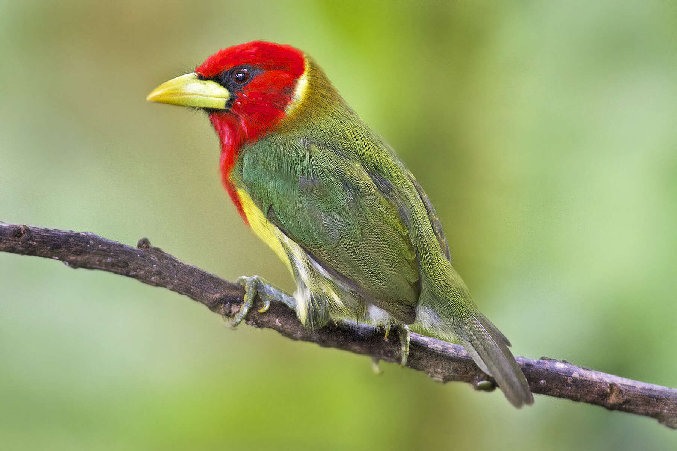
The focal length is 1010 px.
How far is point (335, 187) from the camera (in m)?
0.28
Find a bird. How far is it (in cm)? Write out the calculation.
Pixel: (334, 205)
Endpoints: (206, 59), (515, 406)
Apparent size = √((515 - 206)² + (406 - 59)²) = 465 px
True size ≈ 12.9 cm
Depth = focal length × true size / apparent size = 1010 × 12.9 / 465 = 28.0 cm
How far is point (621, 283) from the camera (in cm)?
31.5
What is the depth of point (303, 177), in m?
0.28
